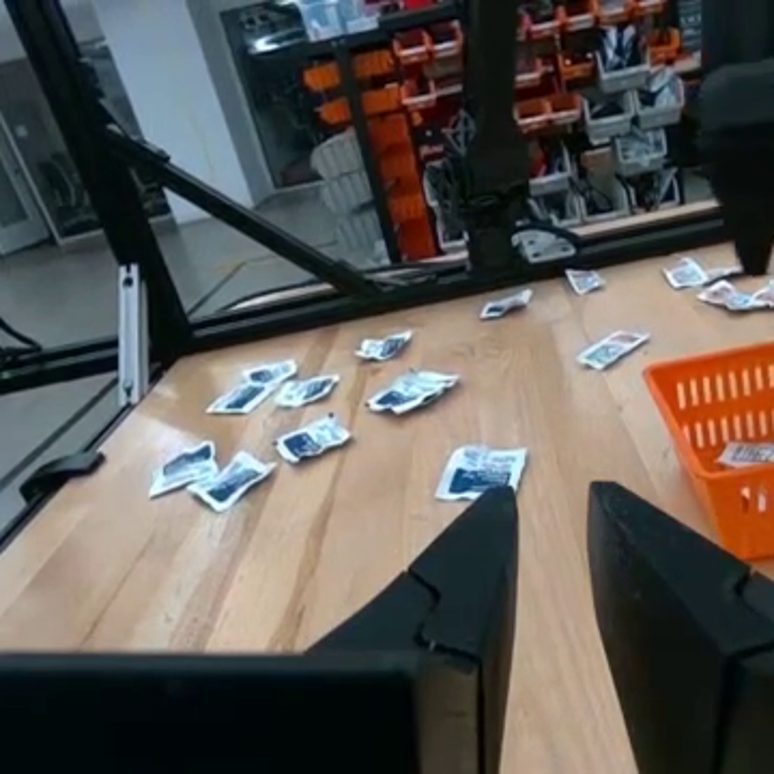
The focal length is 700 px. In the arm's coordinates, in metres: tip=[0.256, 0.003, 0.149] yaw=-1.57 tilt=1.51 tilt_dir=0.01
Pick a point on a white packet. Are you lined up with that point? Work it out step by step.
White packet: at (484, 469)
Where the gripper would land if lowered straight down: below the picture
Offset right in the picture: about -0.038 m
Offset up in the picture: about 0.274 m
Picture right, in the arm's axes = (cos(yaw), sin(yaw)) = (cos(-1.57), sin(-1.57)) = (0.001, -1.000)
Picture up, in the arm's axes = (-sin(yaw), cos(yaw)) = (1.000, 0.001)
Move = offset right * picture right + offset up * picture up = -0.038 * (0.001, -1.000) + 0.274 * (1.000, 0.001) = (0.274, 0.038) m
Goal = tip + move = (0.256, 0.003) + (0.274, 0.038) = (0.530, 0.041) m
Length of the move = sqrt(0.274^2 + 0.038^2) = 0.277 m
Lined up (within 0.02 m)? 0.277 >= 0.02, so no
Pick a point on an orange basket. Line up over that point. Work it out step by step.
Orange basket: at (757, 394)
Where the gripper would land if lowered straight down: below the picture
Offset right in the picture: about 0.118 m
Offset up in the picture: about 0.250 m
Picture right, in the arm's axes = (cos(yaw), sin(yaw)) = (cos(-1.57), sin(-1.57)) = (0.001, -1.000)
Picture up, in the arm's axes = (-sin(yaw), cos(yaw)) = (1.000, 0.001)
Move = offset right * picture right + offset up * picture up = 0.118 * (0.001, -1.000) + 0.250 * (1.000, 0.001) = (0.250, -0.118) m
Goal = tip + move = (0.256, 0.003) + (0.250, -0.118) = (0.506, -0.115) m
Length of the move = sqrt(0.250^2 + (-0.118)^2) = 0.276 m
Already lined up (within 0.02 m)? 0.276 >= 0.02, so no
